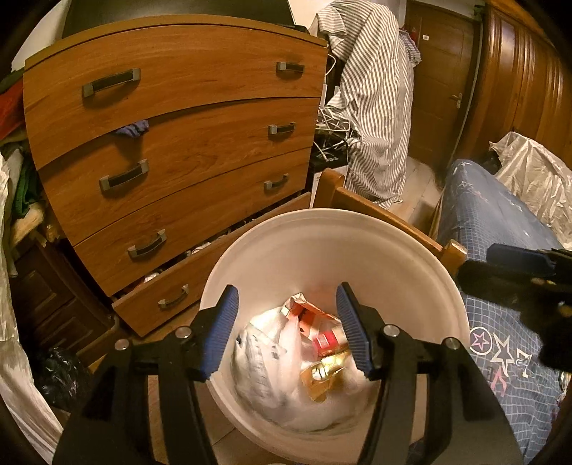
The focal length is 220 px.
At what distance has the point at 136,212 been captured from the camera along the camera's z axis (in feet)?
1.213

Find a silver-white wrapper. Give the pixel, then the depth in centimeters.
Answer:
(257, 361), 21.3 centimeters

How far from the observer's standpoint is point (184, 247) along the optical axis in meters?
0.526

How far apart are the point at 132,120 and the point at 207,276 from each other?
0.490m

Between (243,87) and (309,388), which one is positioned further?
(243,87)

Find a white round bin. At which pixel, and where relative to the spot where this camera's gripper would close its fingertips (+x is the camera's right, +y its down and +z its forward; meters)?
[332, 236], offset (0.053, -0.037, 0.127)

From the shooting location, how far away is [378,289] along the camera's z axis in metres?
0.265

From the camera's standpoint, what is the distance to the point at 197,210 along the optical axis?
1.651 ft

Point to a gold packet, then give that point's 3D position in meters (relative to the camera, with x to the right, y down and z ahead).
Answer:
(323, 374), at (0.047, 0.180, 0.248)

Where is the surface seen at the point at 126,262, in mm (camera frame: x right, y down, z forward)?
(-368, 54, 398)

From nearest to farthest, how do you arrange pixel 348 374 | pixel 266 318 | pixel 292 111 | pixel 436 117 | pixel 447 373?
pixel 447 373
pixel 348 374
pixel 266 318
pixel 292 111
pixel 436 117

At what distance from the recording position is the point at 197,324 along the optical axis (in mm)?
84

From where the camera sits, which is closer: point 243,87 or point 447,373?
point 447,373

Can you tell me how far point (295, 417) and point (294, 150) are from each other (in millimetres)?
674

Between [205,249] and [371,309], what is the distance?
0.550 metres

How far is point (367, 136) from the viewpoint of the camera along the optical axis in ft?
3.052

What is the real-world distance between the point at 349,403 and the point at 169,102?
1.823ft

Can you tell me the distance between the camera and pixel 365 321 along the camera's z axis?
3.29 inches

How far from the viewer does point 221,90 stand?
14.10 inches

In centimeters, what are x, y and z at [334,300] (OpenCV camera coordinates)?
(6.8, 9.1, 30.8)

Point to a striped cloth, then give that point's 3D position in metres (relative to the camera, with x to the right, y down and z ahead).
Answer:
(375, 107), at (0.448, -0.669, 0.915)

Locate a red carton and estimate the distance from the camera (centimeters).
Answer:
[323, 338], 28.0 centimeters
